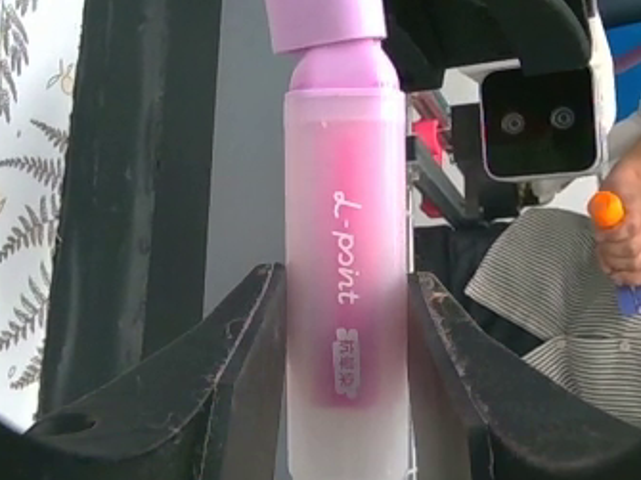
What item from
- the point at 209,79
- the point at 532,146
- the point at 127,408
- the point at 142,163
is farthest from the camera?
the point at 209,79

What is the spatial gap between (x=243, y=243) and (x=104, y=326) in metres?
0.147

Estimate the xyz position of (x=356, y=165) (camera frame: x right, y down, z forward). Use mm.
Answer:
(7, -14, 139)

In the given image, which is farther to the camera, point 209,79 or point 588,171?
point 209,79

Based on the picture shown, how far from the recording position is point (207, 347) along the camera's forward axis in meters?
0.102

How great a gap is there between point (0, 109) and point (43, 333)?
0.094 metres

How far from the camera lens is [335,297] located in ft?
0.463

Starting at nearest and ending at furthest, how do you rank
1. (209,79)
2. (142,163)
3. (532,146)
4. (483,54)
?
1. (483,54)
2. (532,146)
3. (142,163)
4. (209,79)

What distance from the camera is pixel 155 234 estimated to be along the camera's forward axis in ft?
1.316

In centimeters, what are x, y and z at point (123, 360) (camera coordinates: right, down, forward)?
(-9.5, 5.8, 36.9)

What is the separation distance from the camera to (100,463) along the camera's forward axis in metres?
0.043

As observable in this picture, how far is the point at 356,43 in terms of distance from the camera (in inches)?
5.51

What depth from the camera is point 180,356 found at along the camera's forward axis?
99mm

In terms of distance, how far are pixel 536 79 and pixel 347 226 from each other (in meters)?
0.158

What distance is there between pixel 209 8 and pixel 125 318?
8.24 inches

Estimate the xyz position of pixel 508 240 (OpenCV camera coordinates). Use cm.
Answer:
(26.9, 0.0, 107.0)

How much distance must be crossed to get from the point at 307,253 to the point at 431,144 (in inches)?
31.46

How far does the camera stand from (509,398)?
0.276 ft

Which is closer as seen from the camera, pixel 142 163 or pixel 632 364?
pixel 142 163

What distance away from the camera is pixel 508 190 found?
1068mm

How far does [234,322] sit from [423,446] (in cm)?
3.4

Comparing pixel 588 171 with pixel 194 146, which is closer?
pixel 588 171

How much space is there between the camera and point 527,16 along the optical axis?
0.675ft
